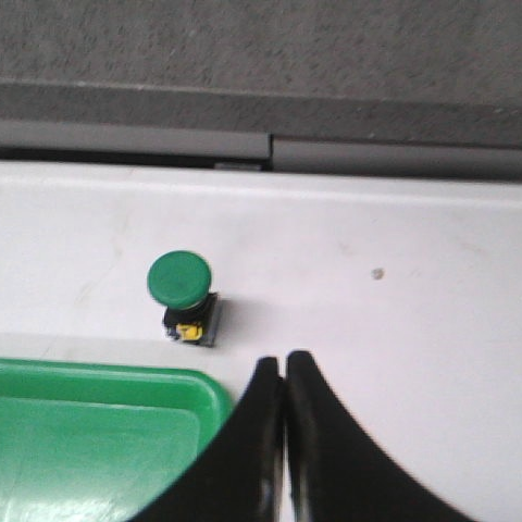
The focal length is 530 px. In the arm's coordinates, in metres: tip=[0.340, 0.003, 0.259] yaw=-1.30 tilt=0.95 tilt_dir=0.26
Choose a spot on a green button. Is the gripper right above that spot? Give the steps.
Green button: at (184, 294)
Spot straight below the gripper: below the image
Gap right in the image ~ -0.060 m
Gap up in the image ~ 0.114 m
Image right, in the arm's axes = (cos(yaw), sin(yaw)) = (cos(-1.30), sin(-1.30)) = (0.267, -0.964)
Image up, in the arm's axes = (-sin(yaw), cos(yaw)) = (0.964, 0.267)
Move = gap right * image right + gap up * image up = -0.060 * (0.267, -0.964) + 0.114 * (0.964, 0.267) = (0.094, 0.088) m
Target = tip + move = (0.340, 0.003) + (0.094, 0.088) = (0.434, 0.091) m
Distance to move = sqrt(0.094**2 + 0.088**2) = 0.129 m
Lined up (within 0.02 m)? 0.129 >= 0.02, so no
